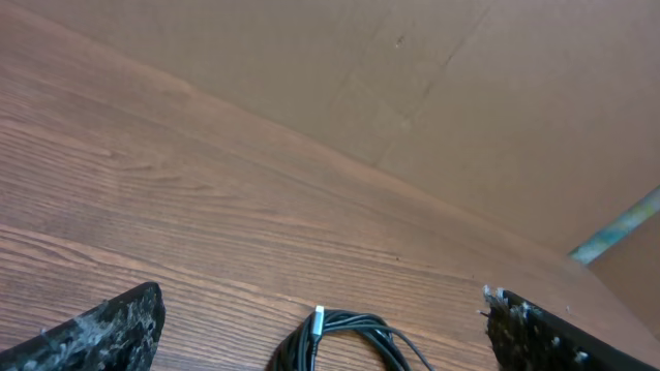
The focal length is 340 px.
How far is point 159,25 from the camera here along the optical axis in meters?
0.501

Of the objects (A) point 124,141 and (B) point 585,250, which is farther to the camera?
(B) point 585,250

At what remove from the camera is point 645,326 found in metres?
0.789

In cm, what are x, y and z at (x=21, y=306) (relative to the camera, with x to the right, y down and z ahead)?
(-18.7, 7.3, 20.3)

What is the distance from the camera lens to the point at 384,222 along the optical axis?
525mm

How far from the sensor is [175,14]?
496 mm

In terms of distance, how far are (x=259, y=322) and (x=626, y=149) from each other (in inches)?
35.05

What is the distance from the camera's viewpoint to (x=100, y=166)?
0.318 metres

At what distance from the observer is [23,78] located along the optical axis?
0.359 meters

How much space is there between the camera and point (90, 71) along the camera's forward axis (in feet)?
1.417

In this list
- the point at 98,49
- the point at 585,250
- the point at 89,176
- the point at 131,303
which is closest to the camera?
the point at 131,303

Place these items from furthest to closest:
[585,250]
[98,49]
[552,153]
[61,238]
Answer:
[585,250] → [552,153] → [98,49] → [61,238]

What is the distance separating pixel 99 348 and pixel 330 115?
0.572 metres

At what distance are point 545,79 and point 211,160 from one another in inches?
24.40

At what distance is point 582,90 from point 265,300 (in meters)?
0.720

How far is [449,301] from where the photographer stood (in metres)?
0.447

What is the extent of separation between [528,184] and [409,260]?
1.546 feet

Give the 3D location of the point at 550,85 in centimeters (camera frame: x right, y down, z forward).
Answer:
(42.4, -19.3, 63.9)

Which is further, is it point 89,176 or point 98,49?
point 98,49

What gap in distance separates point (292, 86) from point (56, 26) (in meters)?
0.346

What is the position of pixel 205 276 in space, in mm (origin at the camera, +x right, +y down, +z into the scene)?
(-106, 77, 284)

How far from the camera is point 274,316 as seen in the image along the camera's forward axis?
28.9 cm

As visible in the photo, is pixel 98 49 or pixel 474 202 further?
pixel 474 202
